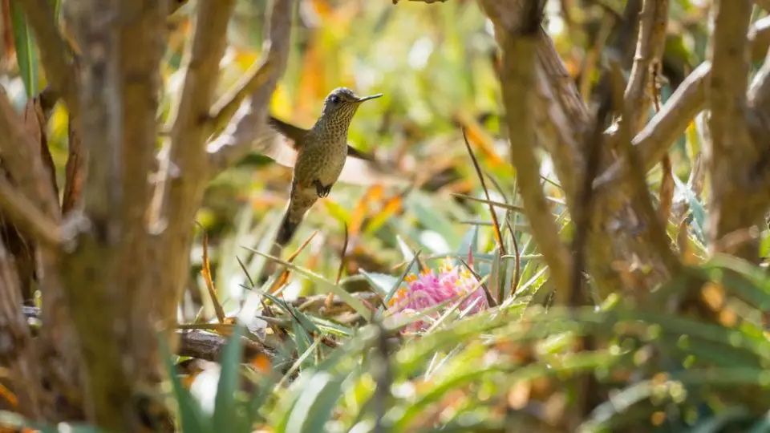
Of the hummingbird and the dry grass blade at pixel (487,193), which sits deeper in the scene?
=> the hummingbird
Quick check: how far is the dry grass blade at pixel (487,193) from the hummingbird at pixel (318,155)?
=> 0.279m
